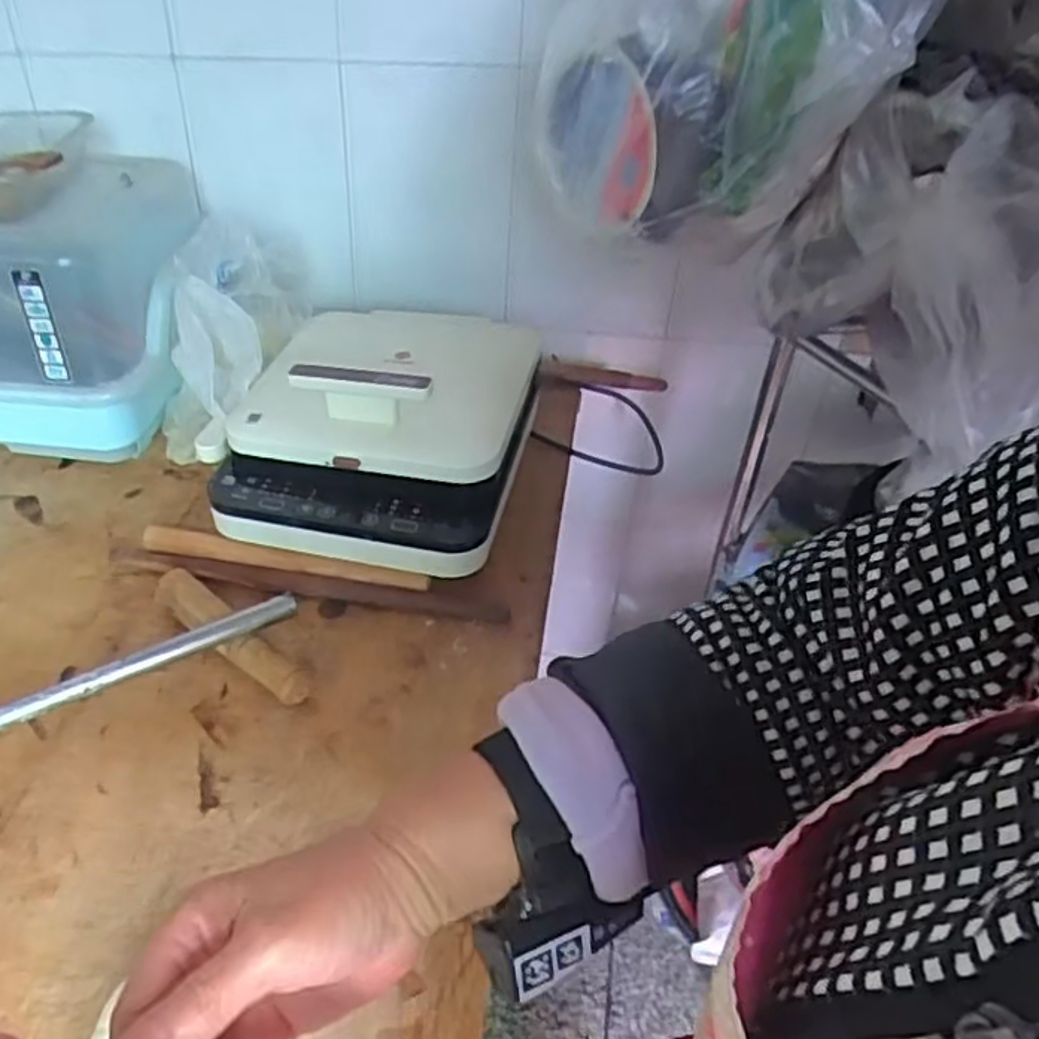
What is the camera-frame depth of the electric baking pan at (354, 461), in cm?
90.6
